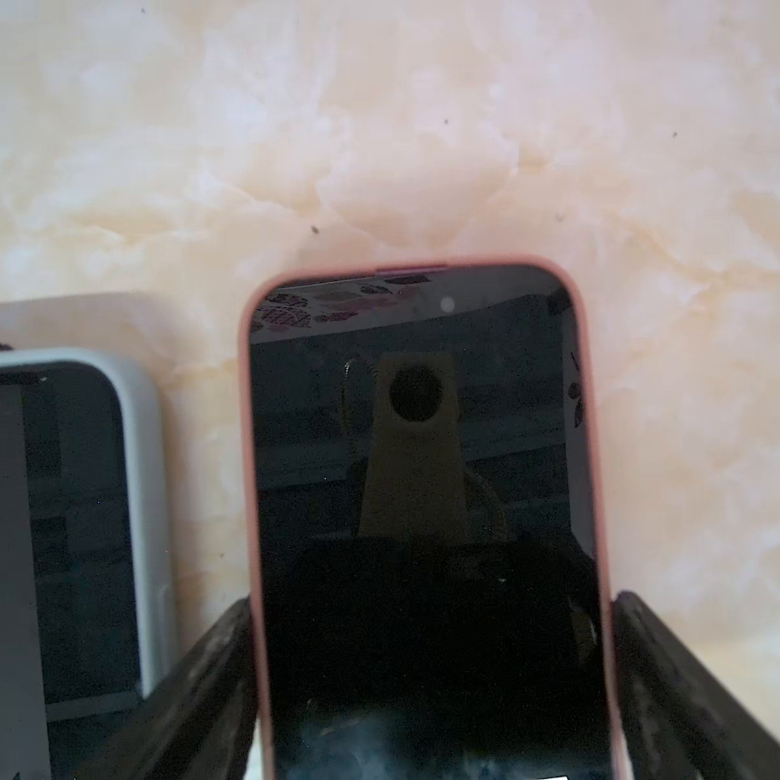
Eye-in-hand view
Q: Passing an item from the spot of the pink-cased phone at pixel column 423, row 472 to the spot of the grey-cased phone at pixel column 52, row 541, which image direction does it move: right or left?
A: left
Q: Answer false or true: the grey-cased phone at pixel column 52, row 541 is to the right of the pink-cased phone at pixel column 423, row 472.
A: false
